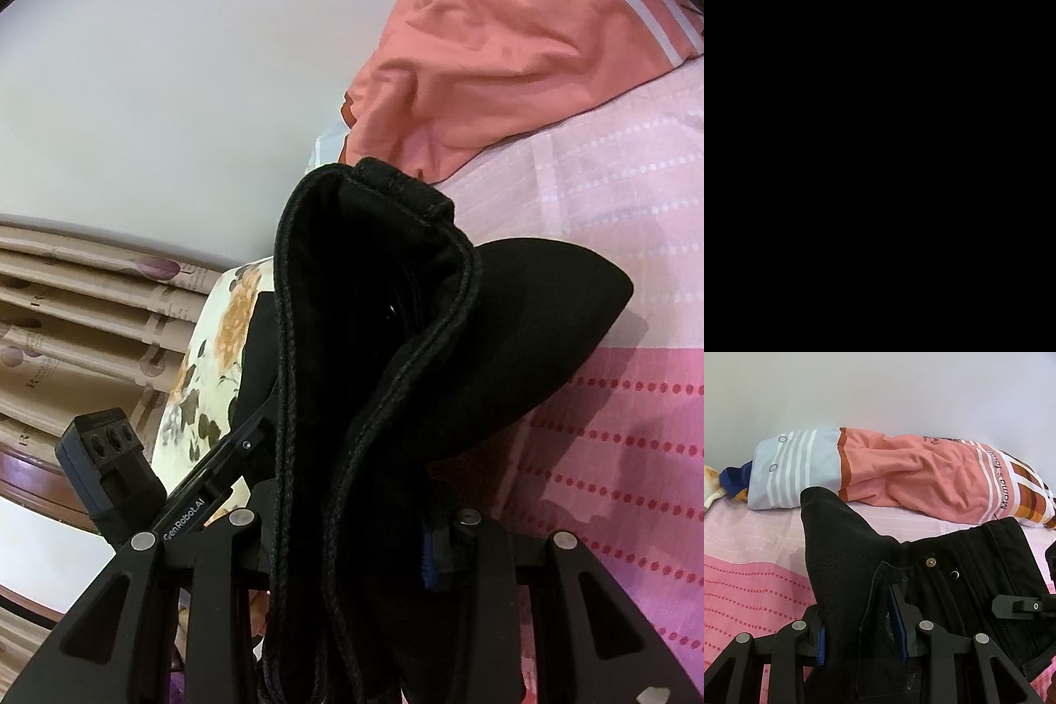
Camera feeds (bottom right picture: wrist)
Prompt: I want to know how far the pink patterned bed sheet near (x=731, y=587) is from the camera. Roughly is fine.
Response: 0.16 meters.

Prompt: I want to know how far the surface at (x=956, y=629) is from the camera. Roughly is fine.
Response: 0.11 meters.

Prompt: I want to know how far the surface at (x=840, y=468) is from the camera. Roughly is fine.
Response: 0.25 meters.

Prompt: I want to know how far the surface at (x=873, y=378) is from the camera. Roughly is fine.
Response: 0.29 meters.

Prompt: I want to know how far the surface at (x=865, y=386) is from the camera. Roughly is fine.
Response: 0.30 meters.

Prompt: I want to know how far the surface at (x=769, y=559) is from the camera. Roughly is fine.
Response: 0.19 meters.

